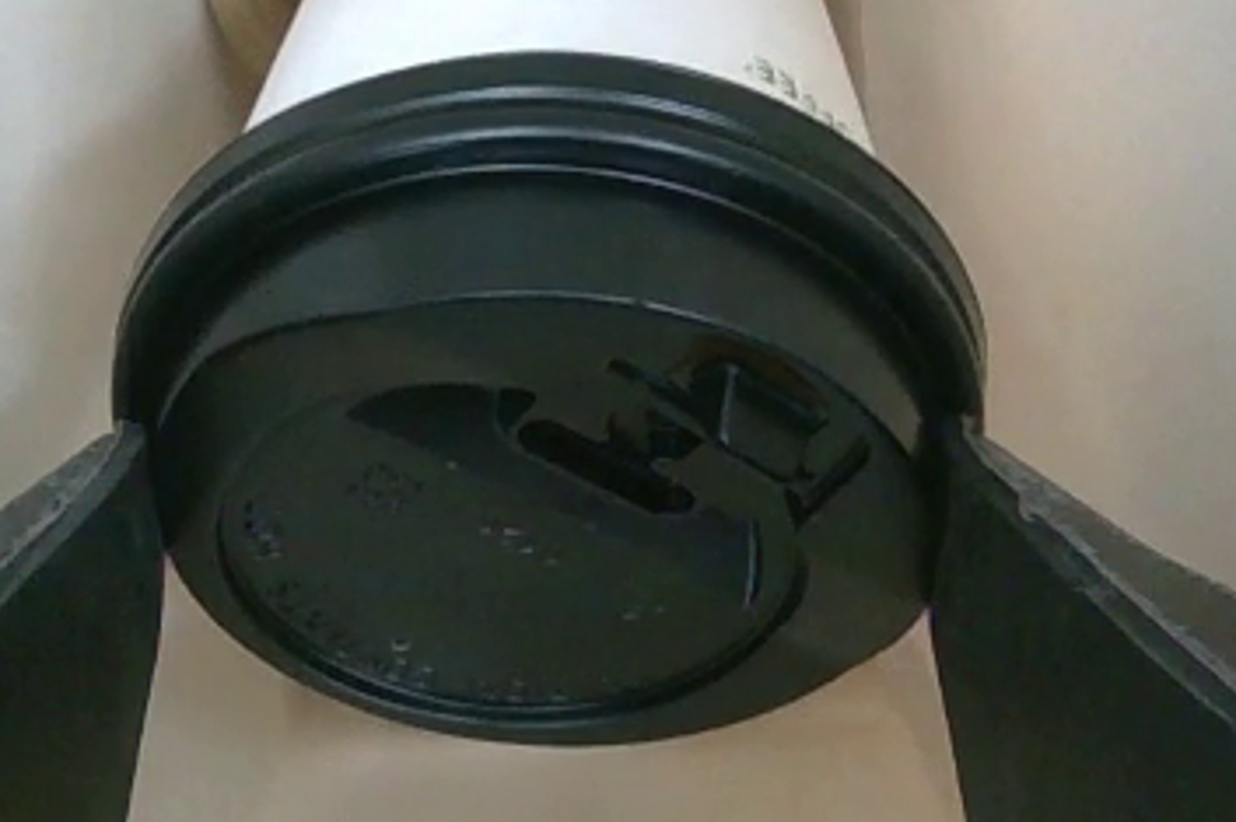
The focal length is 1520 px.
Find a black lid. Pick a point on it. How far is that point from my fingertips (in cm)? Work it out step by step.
Where the fingertips would meet: at (550, 466), depth ≈ 15.0 cm
Black lid: at (547, 323), depth ≈ 12.2 cm
Forward = object depth - fingertip depth = 12.2 - 15.0 = -2.8 cm
Right of the fingertips ≈ 0.0 cm
Down from the fingertips ≈ -1.4 cm
Total distance = √(forward² + right² + down²) = √((-2.8)² + 0.0² + (-1.4)²) = 3.1 cm
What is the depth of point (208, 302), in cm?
13.4
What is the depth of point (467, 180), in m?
0.129
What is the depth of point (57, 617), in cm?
11.0
